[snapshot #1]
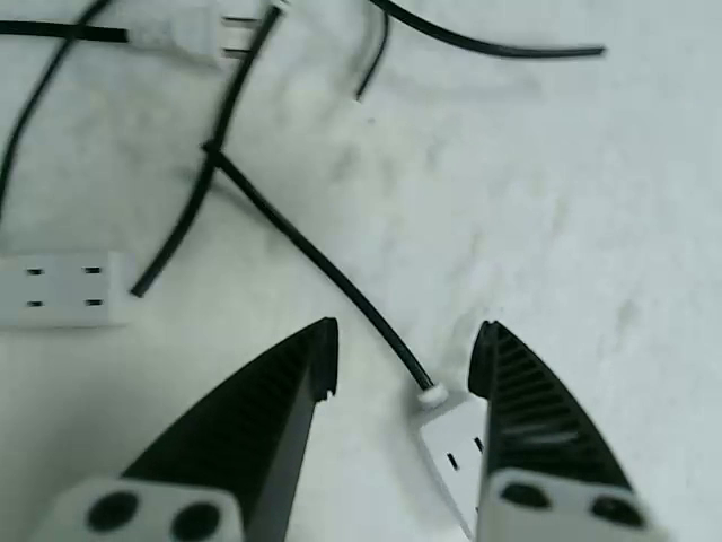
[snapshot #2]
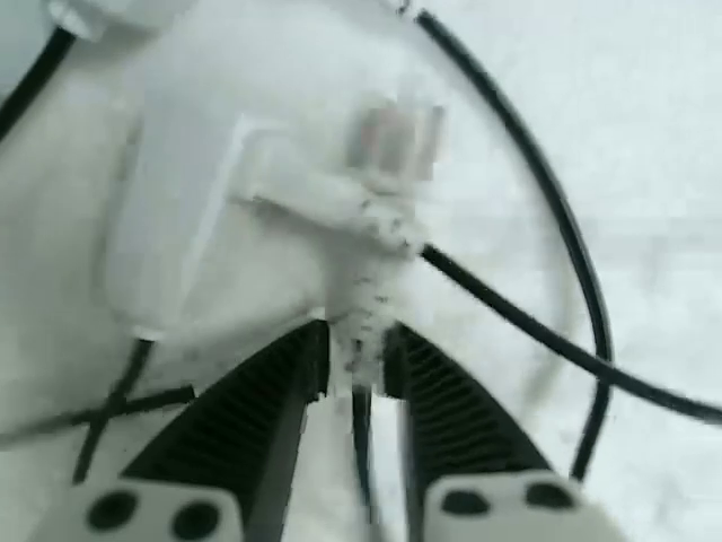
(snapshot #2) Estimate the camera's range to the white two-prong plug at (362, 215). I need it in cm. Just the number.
11

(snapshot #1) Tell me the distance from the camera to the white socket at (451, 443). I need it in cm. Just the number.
19

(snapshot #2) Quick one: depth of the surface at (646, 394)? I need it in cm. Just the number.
12

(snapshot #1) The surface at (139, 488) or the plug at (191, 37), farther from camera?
plug at (191, 37)

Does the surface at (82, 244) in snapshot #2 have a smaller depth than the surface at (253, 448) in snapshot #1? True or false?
false

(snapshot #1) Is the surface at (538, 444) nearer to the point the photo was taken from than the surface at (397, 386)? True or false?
true

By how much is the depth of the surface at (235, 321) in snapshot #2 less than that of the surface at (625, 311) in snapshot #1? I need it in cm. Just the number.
9

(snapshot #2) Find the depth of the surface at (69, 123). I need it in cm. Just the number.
11

